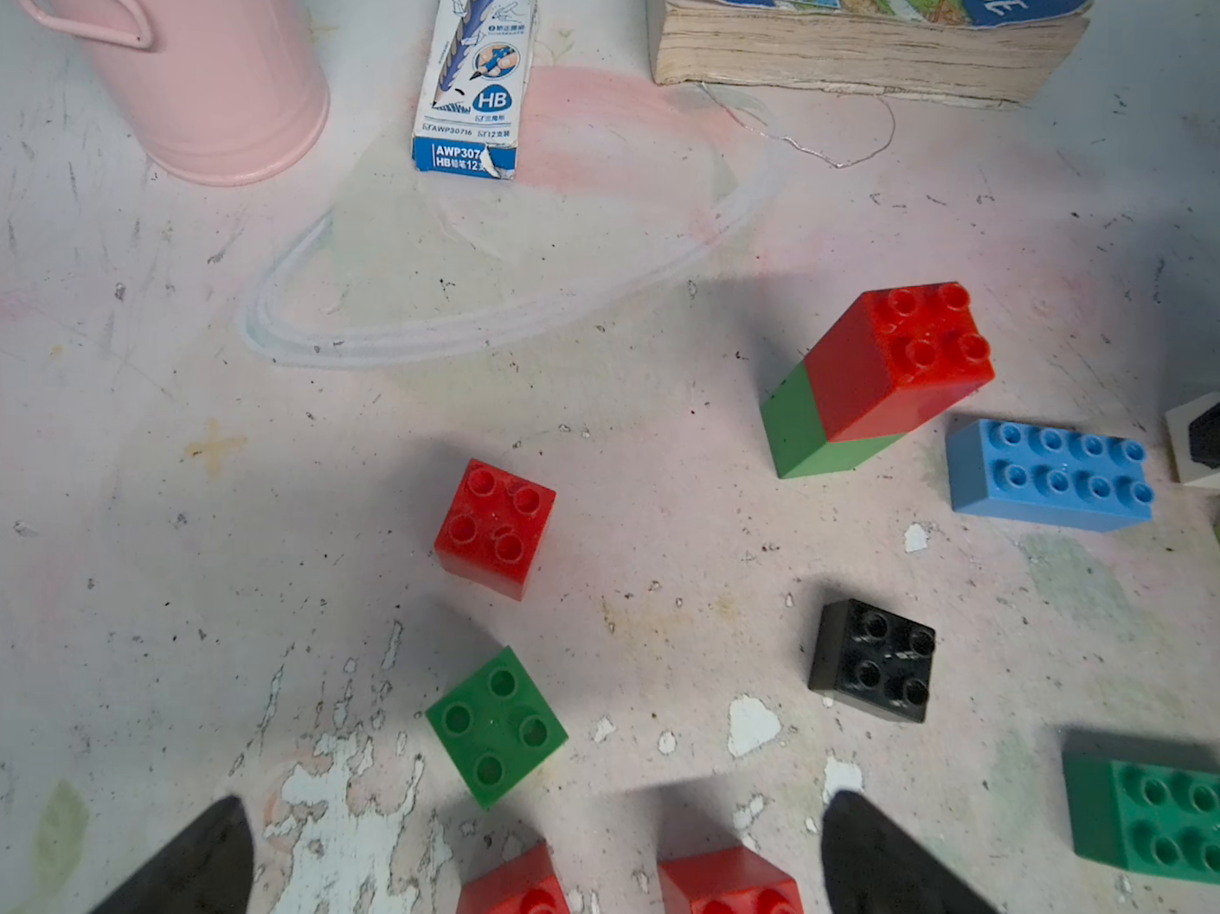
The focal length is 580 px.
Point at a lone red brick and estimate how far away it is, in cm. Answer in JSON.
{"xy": [495, 527], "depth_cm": 19.0}
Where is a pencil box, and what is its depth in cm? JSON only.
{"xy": [479, 52], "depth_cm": 28.6}
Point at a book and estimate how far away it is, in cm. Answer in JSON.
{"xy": [867, 6], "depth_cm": 27.2}
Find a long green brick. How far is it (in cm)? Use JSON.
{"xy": [1197, 823], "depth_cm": 19.2}
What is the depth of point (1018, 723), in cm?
21.7
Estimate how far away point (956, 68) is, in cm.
28.7
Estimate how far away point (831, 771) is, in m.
0.210
